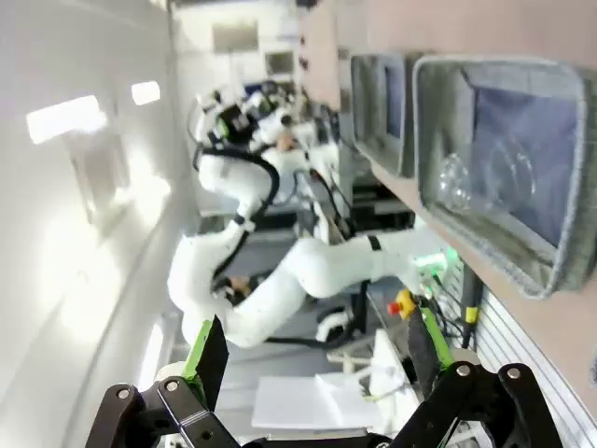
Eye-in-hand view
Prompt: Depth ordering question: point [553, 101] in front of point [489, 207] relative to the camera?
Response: yes

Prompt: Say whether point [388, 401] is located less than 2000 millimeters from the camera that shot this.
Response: yes

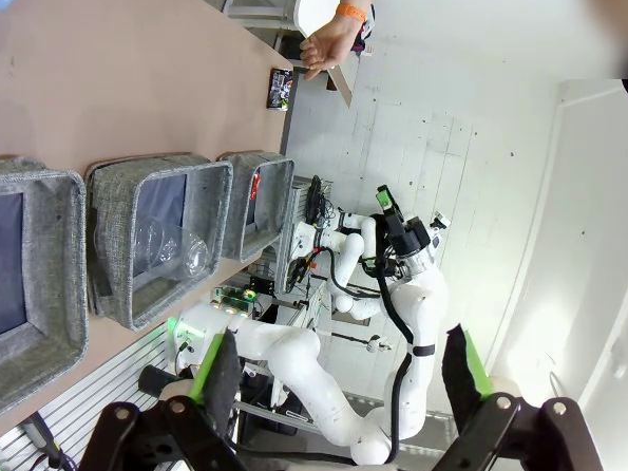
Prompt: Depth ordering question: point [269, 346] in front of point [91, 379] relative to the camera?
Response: no

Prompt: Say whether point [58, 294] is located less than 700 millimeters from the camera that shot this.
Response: yes

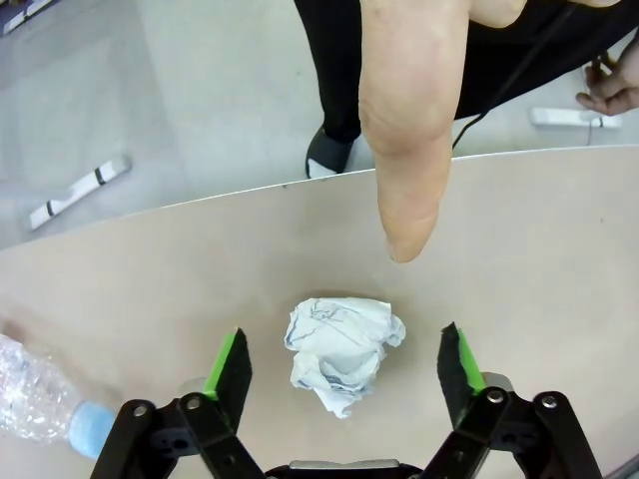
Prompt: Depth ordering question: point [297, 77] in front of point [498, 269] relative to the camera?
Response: no

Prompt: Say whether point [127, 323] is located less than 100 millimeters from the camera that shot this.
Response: no

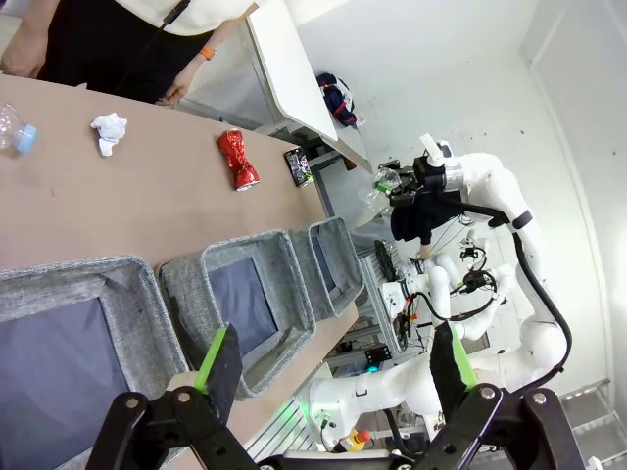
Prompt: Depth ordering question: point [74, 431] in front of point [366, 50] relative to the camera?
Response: yes

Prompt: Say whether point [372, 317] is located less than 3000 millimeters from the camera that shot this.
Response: yes

